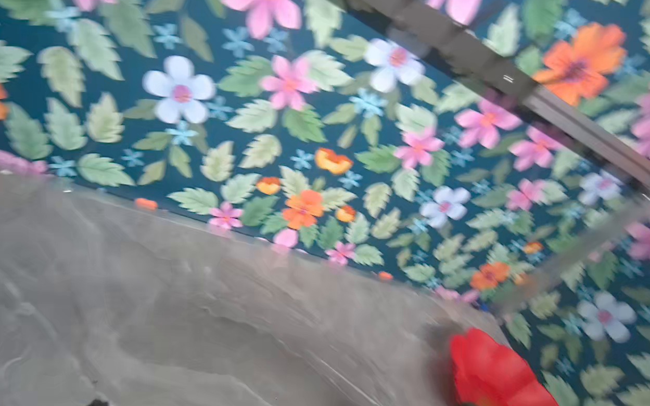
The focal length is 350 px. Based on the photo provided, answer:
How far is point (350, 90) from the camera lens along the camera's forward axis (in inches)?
20.42

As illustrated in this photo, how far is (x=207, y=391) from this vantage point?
0.382 metres

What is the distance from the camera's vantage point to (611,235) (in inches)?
30.71

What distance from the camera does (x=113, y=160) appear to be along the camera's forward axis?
49.6cm

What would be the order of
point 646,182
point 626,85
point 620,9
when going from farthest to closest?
point 646,182 > point 626,85 > point 620,9

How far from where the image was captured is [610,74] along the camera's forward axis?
22.83 inches

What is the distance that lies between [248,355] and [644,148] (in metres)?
0.746

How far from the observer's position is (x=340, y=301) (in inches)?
24.34

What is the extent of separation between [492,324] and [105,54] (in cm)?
89.4

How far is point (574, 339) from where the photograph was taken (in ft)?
2.573

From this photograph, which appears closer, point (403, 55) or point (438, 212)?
point (403, 55)

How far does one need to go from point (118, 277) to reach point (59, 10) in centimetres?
30.3

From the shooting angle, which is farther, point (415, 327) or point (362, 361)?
point (415, 327)

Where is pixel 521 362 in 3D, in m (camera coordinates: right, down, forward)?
(0.366, 0.286, 0.694)

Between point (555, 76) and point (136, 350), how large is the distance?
2.181 ft

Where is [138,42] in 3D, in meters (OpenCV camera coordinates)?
(-0.233, -0.186, 0.420)

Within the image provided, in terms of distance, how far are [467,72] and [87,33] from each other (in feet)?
1.661

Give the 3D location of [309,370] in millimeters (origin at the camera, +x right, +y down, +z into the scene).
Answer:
(-25, 222, 481)

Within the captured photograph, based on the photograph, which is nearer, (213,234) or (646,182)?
(213,234)

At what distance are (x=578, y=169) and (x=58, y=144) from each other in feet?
2.853

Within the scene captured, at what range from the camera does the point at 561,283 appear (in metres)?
0.836

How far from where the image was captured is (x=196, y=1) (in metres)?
0.411

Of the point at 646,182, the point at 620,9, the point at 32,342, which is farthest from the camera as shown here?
the point at 646,182
